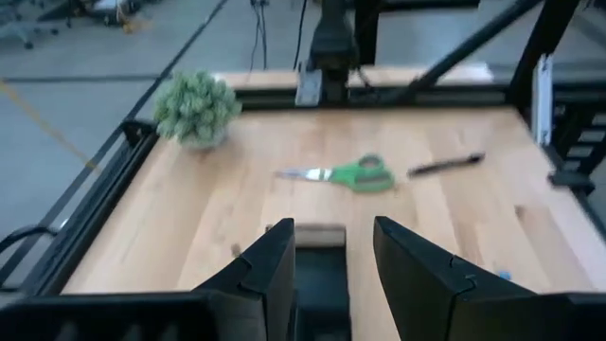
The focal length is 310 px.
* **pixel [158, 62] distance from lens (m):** 2.90
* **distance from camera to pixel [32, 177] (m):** 1.87
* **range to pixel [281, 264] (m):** 0.07
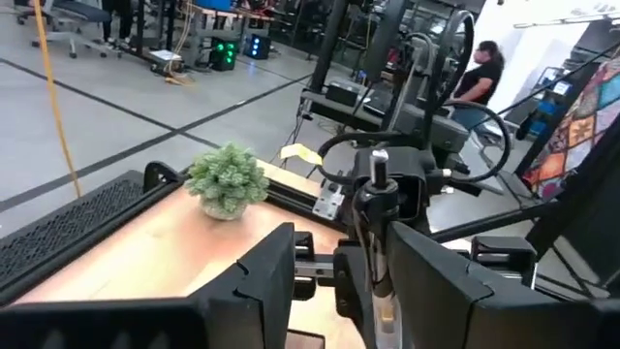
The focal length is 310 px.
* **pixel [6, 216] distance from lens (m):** 1.47
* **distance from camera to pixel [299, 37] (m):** 5.66
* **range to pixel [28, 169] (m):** 1.78
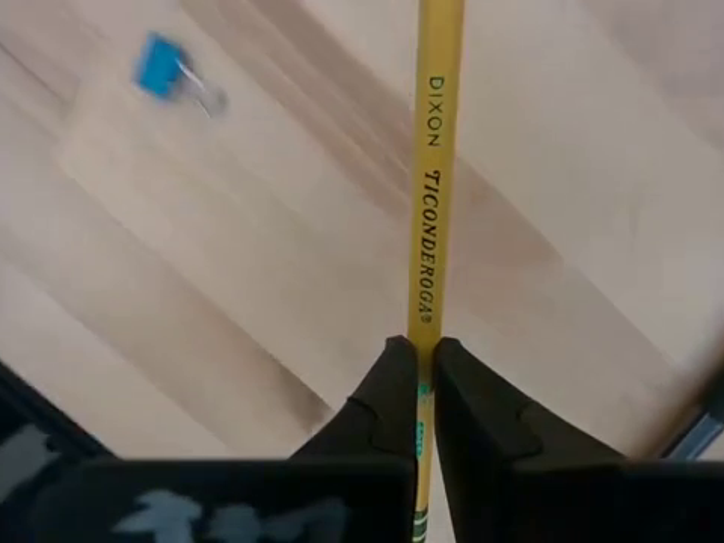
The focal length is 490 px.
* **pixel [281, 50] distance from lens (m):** 0.14
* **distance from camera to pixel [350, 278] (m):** 0.16
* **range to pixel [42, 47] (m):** 0.16
